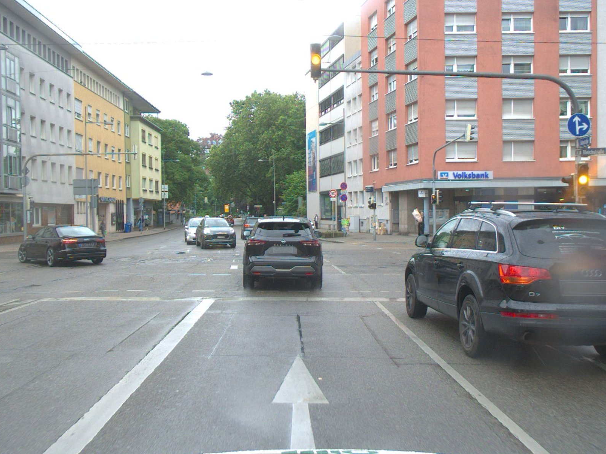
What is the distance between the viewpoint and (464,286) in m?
7.59

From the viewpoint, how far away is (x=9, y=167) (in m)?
38.8

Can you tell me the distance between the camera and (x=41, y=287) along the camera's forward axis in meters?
14.4

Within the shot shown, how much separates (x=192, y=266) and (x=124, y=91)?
177ft

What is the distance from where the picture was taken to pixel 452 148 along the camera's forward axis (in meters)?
41.9

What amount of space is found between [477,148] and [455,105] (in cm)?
319

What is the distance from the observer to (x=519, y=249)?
6.41 metres

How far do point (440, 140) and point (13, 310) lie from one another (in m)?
34.9

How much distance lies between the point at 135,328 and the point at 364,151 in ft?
148

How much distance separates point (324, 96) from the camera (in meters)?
67.0

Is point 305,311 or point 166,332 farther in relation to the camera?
point 305,311

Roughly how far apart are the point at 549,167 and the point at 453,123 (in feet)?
23.7

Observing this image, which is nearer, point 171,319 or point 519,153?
point 171,319

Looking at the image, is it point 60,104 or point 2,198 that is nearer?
point 2,198

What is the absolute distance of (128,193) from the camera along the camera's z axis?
71.4 metres

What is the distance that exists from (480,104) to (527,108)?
330 cm

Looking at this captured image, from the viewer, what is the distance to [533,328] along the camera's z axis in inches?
241

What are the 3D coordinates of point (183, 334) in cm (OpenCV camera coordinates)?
(-164, 141, 840)

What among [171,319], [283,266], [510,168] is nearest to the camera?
[171,319]

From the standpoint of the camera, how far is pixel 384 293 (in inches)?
525

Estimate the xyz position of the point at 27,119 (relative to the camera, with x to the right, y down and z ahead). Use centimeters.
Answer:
(-1959, -731, 4334)

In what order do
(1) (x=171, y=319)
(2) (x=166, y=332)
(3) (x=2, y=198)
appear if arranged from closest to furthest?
(2) (x=166, y=332) < (1) (x=171, y=319) < (3) (x=2, y=198)

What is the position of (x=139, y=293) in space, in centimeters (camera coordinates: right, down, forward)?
(-346, 134, 1297)
